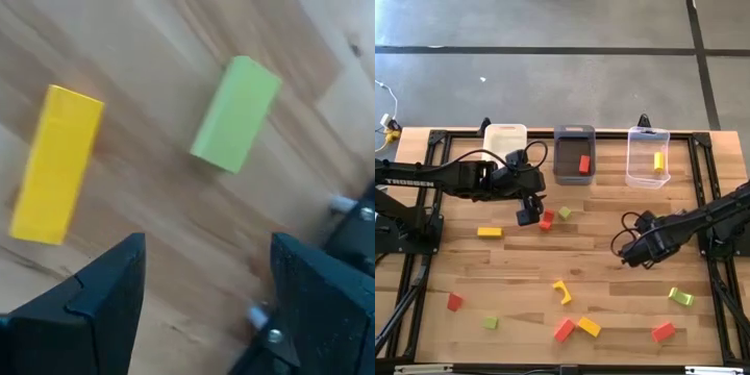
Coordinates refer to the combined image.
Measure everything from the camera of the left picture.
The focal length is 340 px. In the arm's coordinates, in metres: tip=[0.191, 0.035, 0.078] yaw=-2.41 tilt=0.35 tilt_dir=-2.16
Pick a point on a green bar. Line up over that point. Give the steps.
Green bar: pixel (234, 112)
Going straight down, the gripper lands at: (144, 178)
Offset right in the picture: about 0.052 m
Offset up in the picture: about 0.037 m
Picture right, in the arm's axes = (cos(yaw), sin(yaw)) = (cos(-2.41), sin(-2.41)) = (-0.744, -0.668)
Picture up, in the arm's axes = (-sin(yaw), cos(yaw)) = (0.668, -0.744)
Move = offset right * picture right + offset up * picture up = 0.052 * (-0.744, -0.668) + 0.037 * (0.668, -0.744) = (-0.014, -0.062) m
Goal = tip + move = (0.191, 0.035) + (-0.014, -0.062) = (0.177, -0.027) m
Distance to move = sqrt((-0.014)^2 + (-0.062)^2) = 0.064 m
Lined up before the move (within 0.02 m)? 0.064 >= 0.02, so no
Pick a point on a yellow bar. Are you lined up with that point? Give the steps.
Yellow bar: pixel (57, 165)
Going straight down, the gripper lands at: (144, 178)
Offset right in the picture: about -0.046 m
Offset up in the picture: about 0.015 m
Picture right, in the arm's axes = (cos(yaw), sin(yaw)) = (cos(-2.41), sin(-2.41)) = (-0.744, -0.668)
Picture up, in the arm's axes = (-sin(yaw), cos(yaw)) = (0.668, -0.744)
Move = offset right * picture right + offset up * picture up = -0.046 * (-0.744, -0.668) + 0.015 * (0.668, -0.744) = (0.044, 0.020) m
Goal = tip + move = (0.191, 0.035) + (0.044, 0.020) = (0.235, 0.055) m
Distance to move = sqrt(0.044^2 + 0.020^2) = 0.048 m
Lined up (within 0.02 m)? 0.048 >= 0.02, so no
